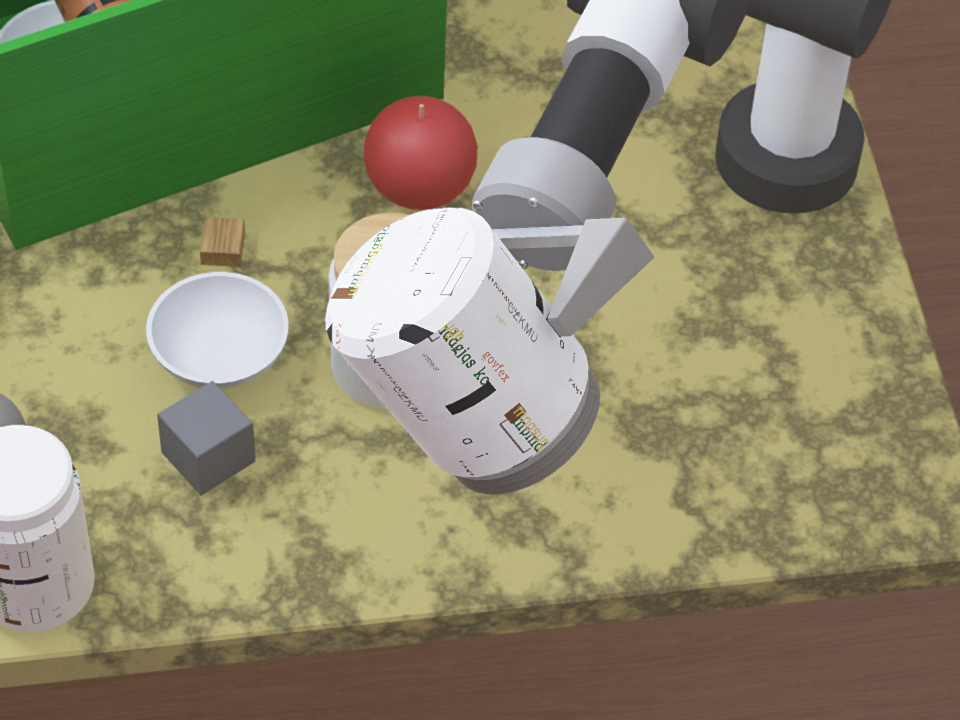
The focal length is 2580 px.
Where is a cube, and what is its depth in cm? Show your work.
Location: (206, 437)
Edge pixels: (182, 399), (231, 476)
Size in pixels = sqrt((231 - 182)**2 + (476 - 399)**2) = 91 px
Actual size ~ 5.4 cm
Depth = focal length * actual size / size in pixels = 2580 * 5.4 / 91 = 153.1 cm
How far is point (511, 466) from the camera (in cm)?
117.1
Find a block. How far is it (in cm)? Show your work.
Location: (222, 242)
Edge pixels: (201, 240), (243, 243)
Size in pixels = sqrt((243 - 201)**2 + (243 - 240)**2) = 42 px
Actual size ~ 2.6 cm
Depth = focal length * actual size / size in pixels = 2580 * 2.6 / 42 = 159.7 cm
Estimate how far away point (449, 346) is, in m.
1.12
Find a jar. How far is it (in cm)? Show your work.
Location: (463, 351)
Edge pixels: (373, 238), (557, 468)
Size in pixels = sqrt((557 - 373)**2 + (468 - 238)**2) = 295 px
Actual size ~ 13.5 cm
Depth = focal length * actual size / size in pixels = 2580 * 13.5 / 295 = 118.1 cm
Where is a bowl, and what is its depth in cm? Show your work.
Location: (217, 329)
Edge pixels: (146, 330), (287, 330)
Size in pixels = 287 - 146 = 141 px
Actual size ~ 8.4 cm
Depth = focal length * actual size / size in pixels = 2580 * 8.4 / 141 = 153.7 cm
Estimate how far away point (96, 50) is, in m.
1.52
